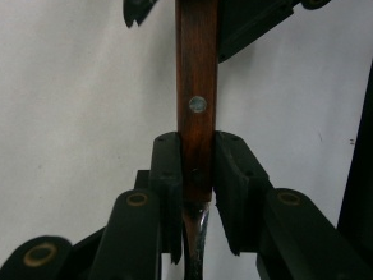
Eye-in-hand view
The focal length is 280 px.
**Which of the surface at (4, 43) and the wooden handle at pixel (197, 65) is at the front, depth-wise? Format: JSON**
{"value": "wooden handle at pixel (197, 65)"}

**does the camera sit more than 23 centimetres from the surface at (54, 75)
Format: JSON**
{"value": false}

